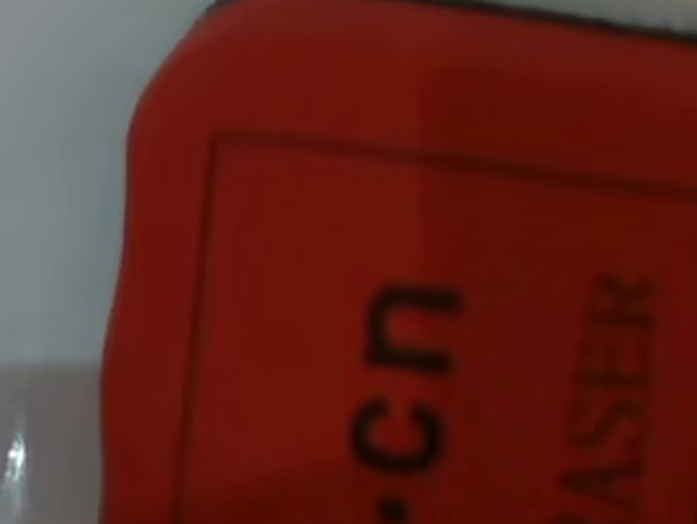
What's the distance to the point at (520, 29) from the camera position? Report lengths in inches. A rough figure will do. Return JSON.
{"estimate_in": 4}
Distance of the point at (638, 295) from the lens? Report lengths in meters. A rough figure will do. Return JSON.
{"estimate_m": 0.11}
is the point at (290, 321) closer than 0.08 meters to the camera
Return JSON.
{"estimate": false}
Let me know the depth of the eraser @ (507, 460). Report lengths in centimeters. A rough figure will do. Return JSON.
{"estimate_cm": 11}
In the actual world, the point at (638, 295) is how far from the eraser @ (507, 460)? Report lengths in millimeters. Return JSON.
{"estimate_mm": 15}
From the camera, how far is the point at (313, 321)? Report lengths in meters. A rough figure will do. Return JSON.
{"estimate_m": 0.11}
